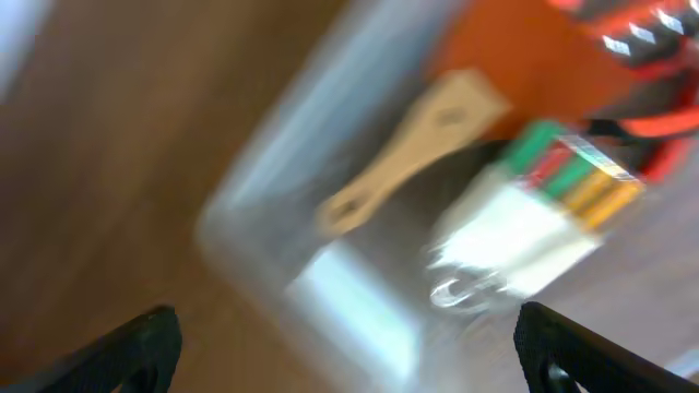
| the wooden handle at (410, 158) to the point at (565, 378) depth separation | 4.8 inches |
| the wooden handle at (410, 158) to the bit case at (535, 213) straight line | 2.8 inches |
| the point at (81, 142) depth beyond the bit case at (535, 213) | 4.0 inches |
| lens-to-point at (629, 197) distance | 6.9 inches |
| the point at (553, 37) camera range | 7.0 inches |
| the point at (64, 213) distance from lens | 11.7 inches |
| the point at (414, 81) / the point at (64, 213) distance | 12.0 inches |
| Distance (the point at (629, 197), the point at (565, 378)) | 5.4 inches |
